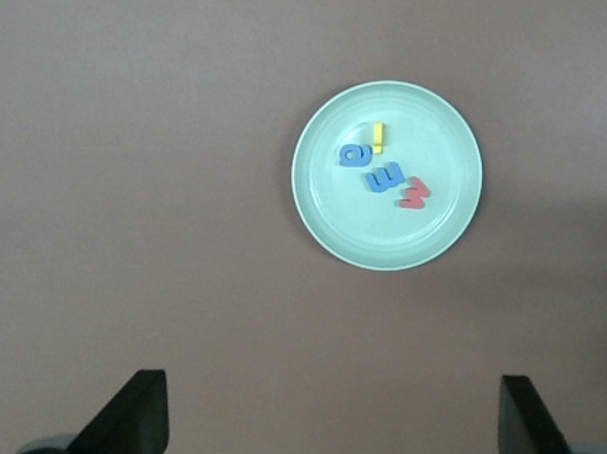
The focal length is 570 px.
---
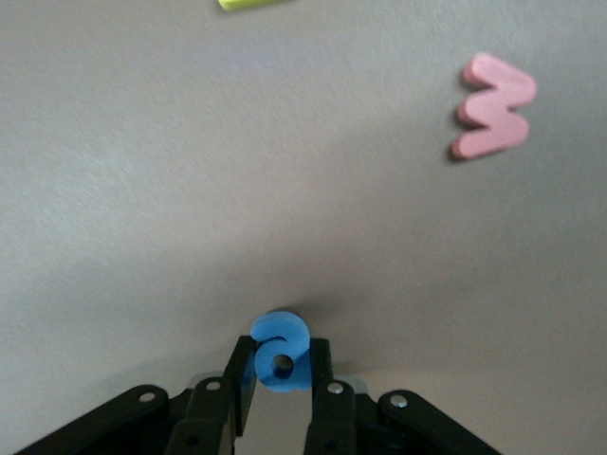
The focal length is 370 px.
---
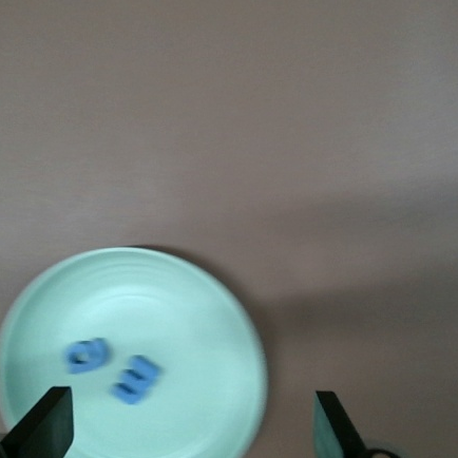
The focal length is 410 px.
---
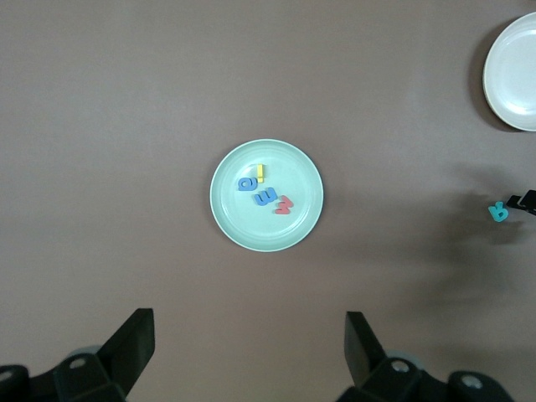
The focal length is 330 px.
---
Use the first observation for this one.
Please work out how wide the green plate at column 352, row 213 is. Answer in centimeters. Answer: 20.0 centimetres
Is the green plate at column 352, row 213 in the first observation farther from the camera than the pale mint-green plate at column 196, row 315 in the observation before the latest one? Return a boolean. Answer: true
